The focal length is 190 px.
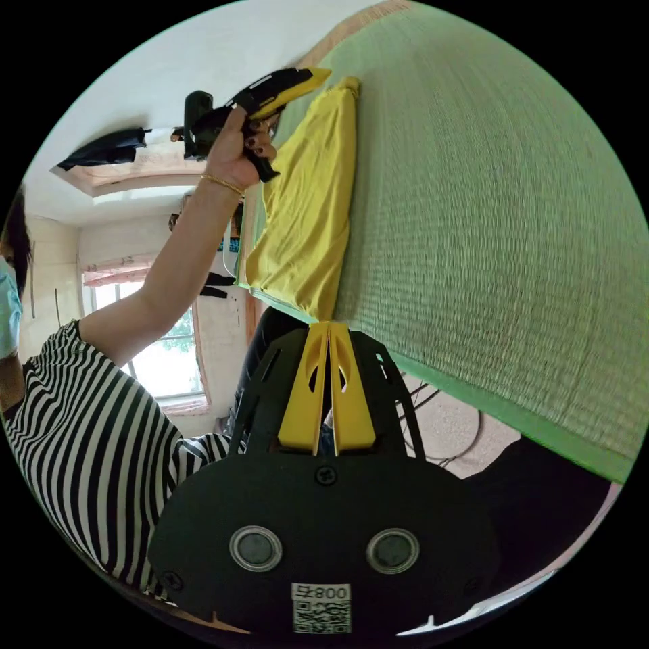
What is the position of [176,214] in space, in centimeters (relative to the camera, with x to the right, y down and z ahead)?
(-182.2, -136.7, 158.1)

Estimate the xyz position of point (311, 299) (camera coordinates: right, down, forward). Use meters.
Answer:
(-0.024, -0.040, 0.257)

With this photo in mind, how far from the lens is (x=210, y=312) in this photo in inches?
100.00

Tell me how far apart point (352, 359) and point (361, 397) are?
0.072ft

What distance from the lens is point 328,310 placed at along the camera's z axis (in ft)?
0.805

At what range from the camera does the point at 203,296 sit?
7.955 ft

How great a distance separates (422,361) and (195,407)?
374.3cm

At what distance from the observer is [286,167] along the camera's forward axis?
1.013ft

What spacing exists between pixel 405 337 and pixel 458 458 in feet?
2.589

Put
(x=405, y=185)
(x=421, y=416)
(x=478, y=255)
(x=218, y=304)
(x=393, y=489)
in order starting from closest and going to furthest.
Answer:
1. (x=393, y=489)
2. (x=478, y=255)
3. (x=405, y=185)
4. (x=421, y=416)
5. (x=218, y=304)

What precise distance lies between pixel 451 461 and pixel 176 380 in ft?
12.483

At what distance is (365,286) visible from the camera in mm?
206

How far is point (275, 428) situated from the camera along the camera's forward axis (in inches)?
2.45

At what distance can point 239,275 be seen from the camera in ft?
2.816

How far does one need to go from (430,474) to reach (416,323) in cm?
13.1

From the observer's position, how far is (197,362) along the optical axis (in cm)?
264.0

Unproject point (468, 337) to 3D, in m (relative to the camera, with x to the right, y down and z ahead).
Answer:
(0.102, 0.005, 0.118)

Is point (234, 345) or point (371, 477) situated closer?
point (371, 477)

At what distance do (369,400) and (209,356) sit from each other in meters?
3.278

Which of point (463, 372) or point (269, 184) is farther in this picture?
point (269, 184)

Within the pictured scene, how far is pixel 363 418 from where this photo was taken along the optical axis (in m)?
0.067

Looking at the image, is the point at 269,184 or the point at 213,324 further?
the point at 213,324

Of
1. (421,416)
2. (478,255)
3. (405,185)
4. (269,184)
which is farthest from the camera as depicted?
(421,416)
